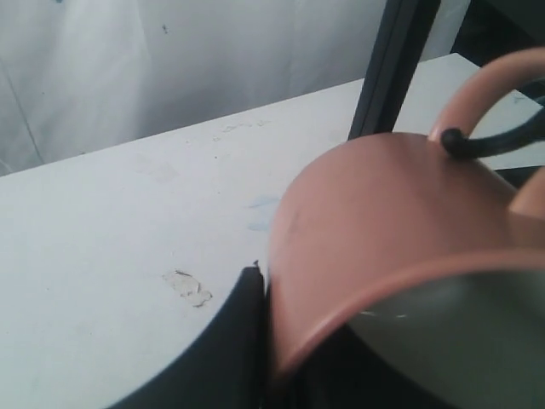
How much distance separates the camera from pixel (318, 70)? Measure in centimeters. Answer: 73.9 centimeters.
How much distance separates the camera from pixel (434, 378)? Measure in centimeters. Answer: 13.2 centimeters.
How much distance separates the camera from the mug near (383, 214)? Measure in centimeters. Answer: 9.2 centimeters.
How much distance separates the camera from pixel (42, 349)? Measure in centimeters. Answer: 35.4 centimeters.
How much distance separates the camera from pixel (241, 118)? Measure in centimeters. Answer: 61.2 centimeters.
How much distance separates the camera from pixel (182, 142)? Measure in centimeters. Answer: 56.0 centimeters.
